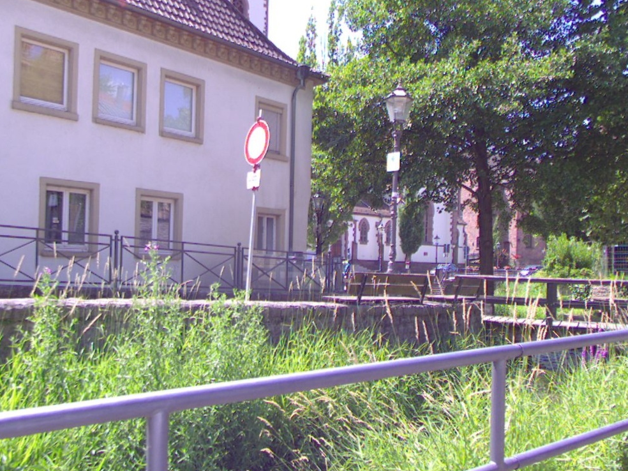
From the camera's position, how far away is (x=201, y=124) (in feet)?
52.4

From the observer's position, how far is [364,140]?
72.4 ft

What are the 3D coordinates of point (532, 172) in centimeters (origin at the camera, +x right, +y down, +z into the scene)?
(755, -209, 2312)

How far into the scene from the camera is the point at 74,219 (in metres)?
13.6

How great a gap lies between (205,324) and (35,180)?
8303 mm

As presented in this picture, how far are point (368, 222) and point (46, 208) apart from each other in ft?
202

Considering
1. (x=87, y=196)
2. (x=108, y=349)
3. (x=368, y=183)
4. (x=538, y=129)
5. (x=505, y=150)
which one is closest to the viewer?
(x=108, y=349)

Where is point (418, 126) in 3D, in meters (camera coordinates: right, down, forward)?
(3.11, -3.16, 19.69)

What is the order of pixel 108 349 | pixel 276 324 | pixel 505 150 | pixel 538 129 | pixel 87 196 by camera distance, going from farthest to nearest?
pixel 505 150 → pixel 538 129 → pixel 87 196 → pixel 276 324 → pixel 108 349

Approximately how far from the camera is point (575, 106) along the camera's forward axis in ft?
62.5

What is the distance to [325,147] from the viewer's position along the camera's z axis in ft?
63.8

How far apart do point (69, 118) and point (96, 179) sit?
4.49ft

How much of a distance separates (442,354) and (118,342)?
572 cm

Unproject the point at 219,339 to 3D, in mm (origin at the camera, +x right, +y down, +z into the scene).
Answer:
(-900, 954, 5941)

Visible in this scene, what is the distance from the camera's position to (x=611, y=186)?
23.3 m

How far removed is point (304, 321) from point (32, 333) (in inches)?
139

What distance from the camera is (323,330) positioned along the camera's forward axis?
27.5 feet

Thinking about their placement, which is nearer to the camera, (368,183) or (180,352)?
(180,352)

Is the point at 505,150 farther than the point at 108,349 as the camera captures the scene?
Yes

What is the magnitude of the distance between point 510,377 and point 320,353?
5170 millimetres

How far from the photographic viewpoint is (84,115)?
1339cm

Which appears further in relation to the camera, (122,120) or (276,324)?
(122,120)

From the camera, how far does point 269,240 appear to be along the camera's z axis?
18.1 m
